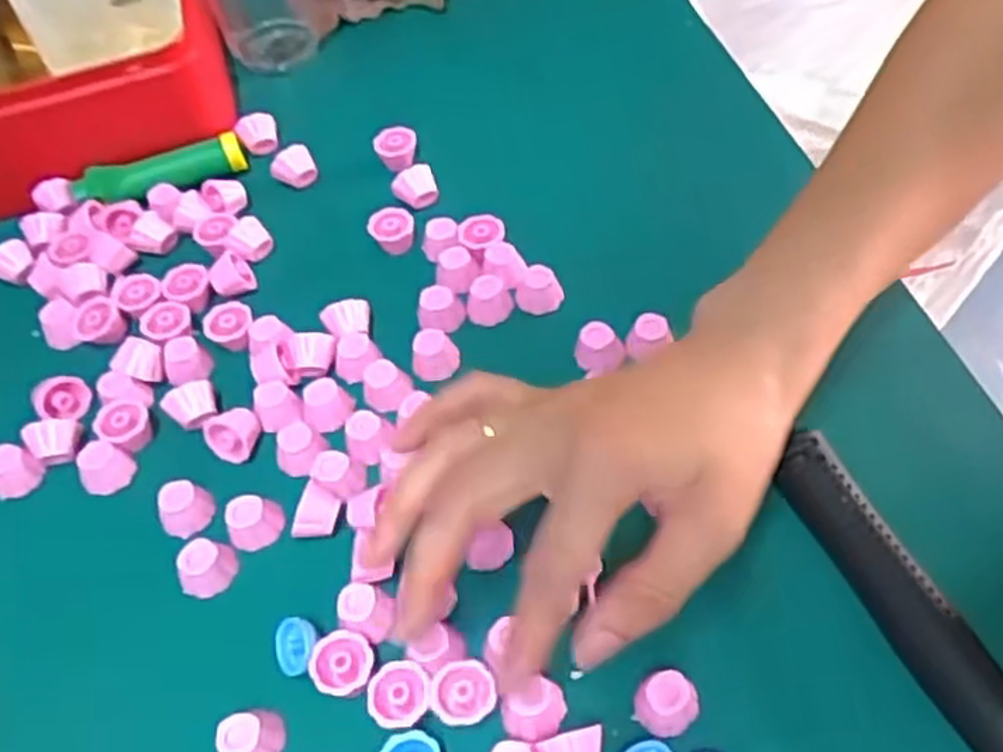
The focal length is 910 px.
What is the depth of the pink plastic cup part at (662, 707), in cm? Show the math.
Edges: (666, 669), (666, 738)
Actual size: about 2.2 cm
Size in the image = 738 - 669 = 69 px
Depth = focal length * actual size / size in the image = 910 * 2.2 / 69 = 29.0 cm
